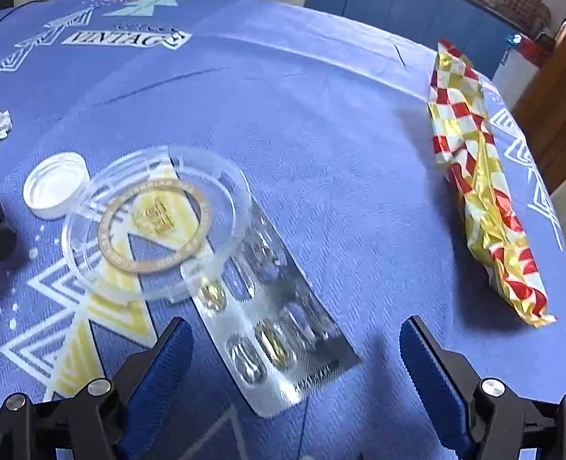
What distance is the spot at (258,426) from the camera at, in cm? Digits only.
10.3
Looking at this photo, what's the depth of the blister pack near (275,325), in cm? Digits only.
12.8
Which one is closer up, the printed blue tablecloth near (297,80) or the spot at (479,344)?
spot at (479,344)
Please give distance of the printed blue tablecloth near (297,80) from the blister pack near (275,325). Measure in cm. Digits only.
20.0
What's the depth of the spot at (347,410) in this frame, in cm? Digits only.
11.0
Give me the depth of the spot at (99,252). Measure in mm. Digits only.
133
